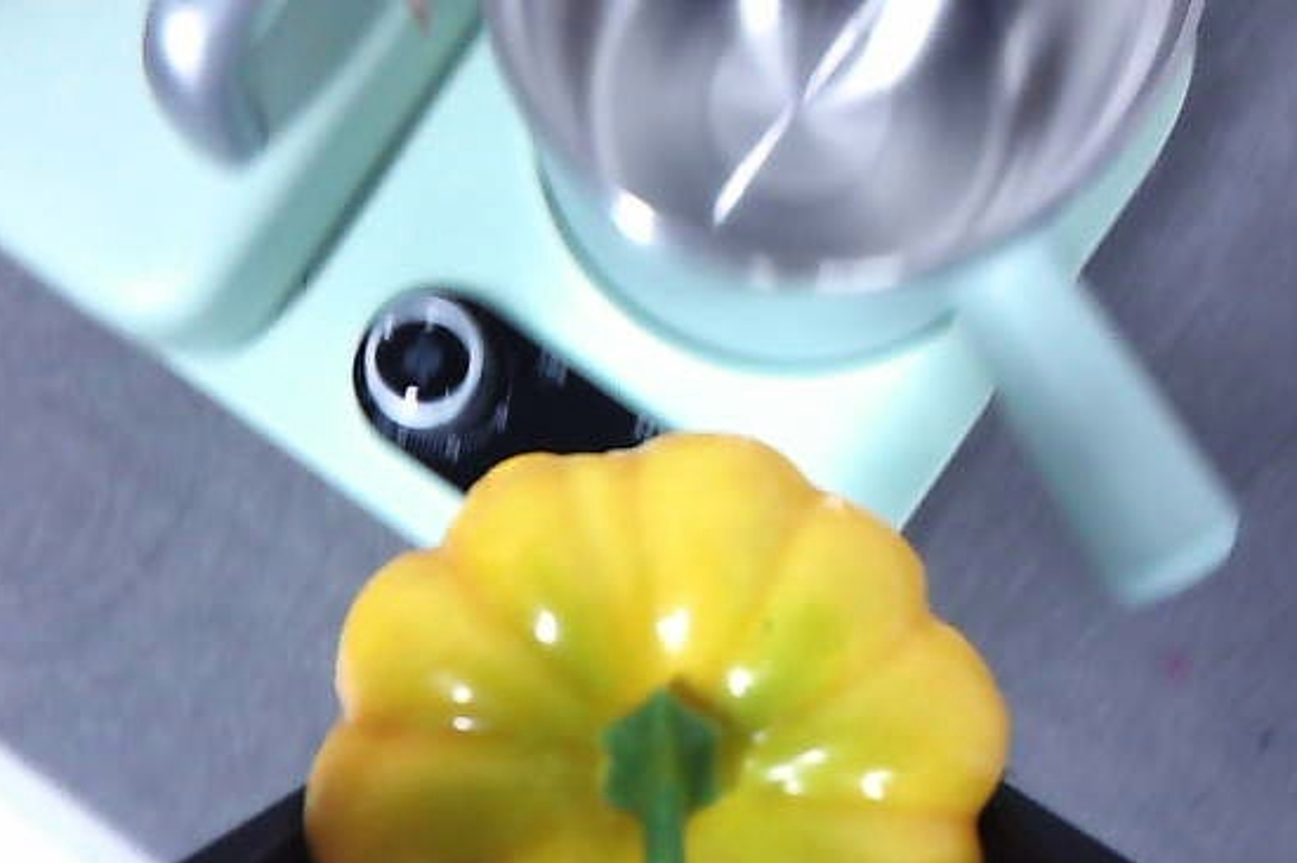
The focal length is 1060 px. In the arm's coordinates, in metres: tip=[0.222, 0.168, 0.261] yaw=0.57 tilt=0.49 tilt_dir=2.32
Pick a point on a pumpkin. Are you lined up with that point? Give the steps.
Pumpkin: at (656, 781)
Spot straight below the gripper: (654, 817)
Error right in the image ≈ 0.003 m
Error up in the image ≈ 0.006 m
Image right, in the arm's axes = (cos(yaw), sin(yaw)) = (cos(0.57), sin(0.57)) = (0.842, 0.540)
Image up, in the arm's axes = (-sin(yaw), cos(yaw)) = (-0.540, 0.842)
Move = error right × image right + error up × image up = 0.003 × (0.842, 0.540) + 0.006 × (-0.540, 0.842) = (-0.001, 0.007) m
New position = tip + move = (0.222, 0.168) + (-0.001, 0.007) = (0.221, 0.175) m
Length of the move = √((-0.001)² + 0.007²) = 0.007 m
Lined up (within 0.02 m)? 0.007 < 0.02, so yes
